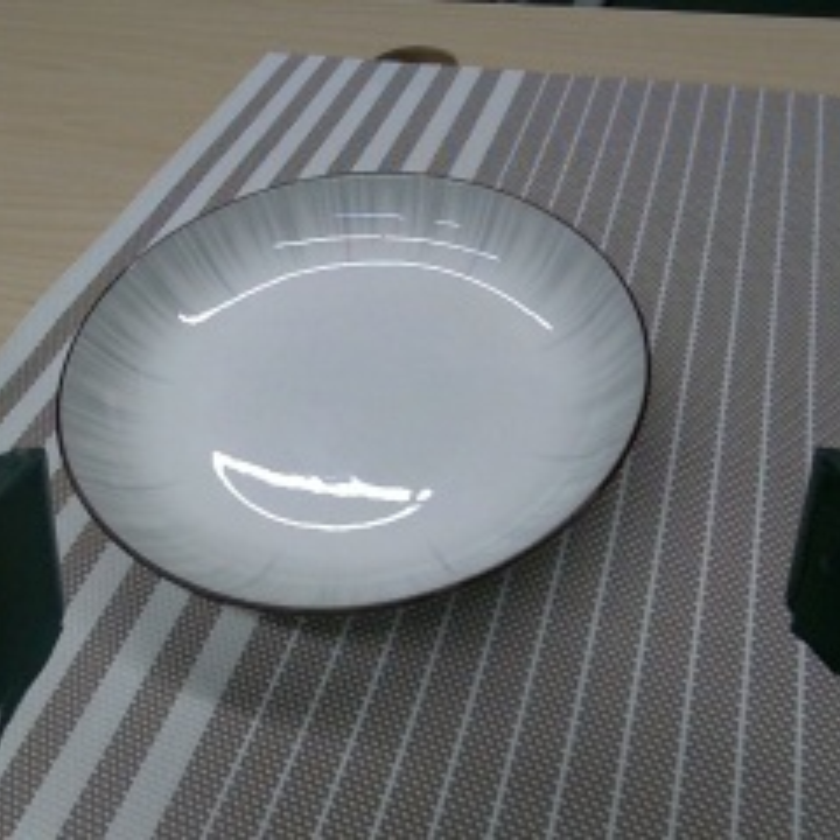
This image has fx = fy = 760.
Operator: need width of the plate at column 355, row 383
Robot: 0.177 meters
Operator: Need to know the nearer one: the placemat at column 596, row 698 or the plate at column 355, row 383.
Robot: the placemat
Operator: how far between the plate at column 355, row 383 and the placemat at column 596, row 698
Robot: 0.129 meters
